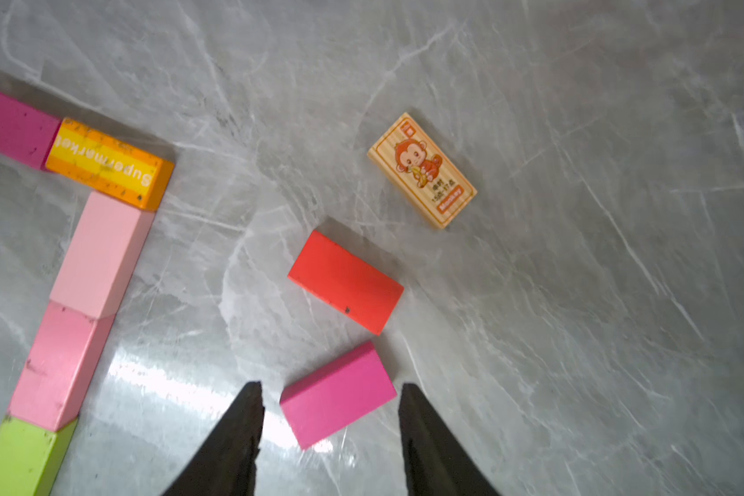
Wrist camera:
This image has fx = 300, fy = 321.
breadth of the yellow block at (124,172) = 2.8 cm.
